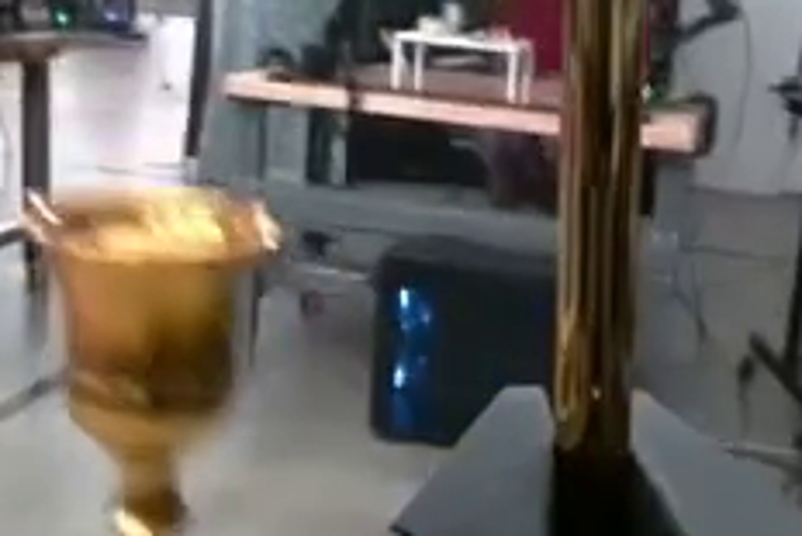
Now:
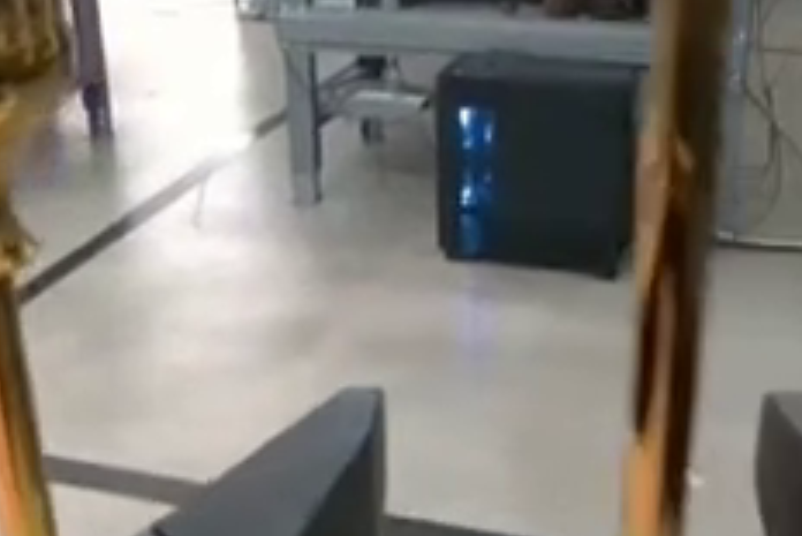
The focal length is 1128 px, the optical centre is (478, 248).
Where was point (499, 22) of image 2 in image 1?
[443, 208]
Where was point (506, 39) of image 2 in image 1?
[448, 225]
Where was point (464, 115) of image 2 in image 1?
[404, 297]
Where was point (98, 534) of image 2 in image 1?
out of view
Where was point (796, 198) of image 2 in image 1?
[721, 397]
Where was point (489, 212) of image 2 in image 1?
[420, 394]
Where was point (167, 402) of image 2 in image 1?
out of view
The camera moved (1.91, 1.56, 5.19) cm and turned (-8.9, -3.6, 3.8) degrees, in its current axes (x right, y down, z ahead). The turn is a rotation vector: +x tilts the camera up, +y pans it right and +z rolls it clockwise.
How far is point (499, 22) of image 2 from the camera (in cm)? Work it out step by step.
In image 1: (443, 208)
Lens distortion: small
With the camera's turn undone = (443, 208) rotated by (8.9, 3.6, -3.8) degrees = (505, 30)
Parallax in y = 30 - 22 = 8 px, too small to triangulate
Depth ≈ 286.3 cm
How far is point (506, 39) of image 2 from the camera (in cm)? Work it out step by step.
In image 1: (448, 225)
Lens distortion: small
With the camera's turn undone = (448, 225) rotated by (8.9, 3.6, -3.8) degrees = (512, 47)
Parallax in y = 47 - 39 = 8 px, too small to triangulate
Depth ≈ 285.4 cm
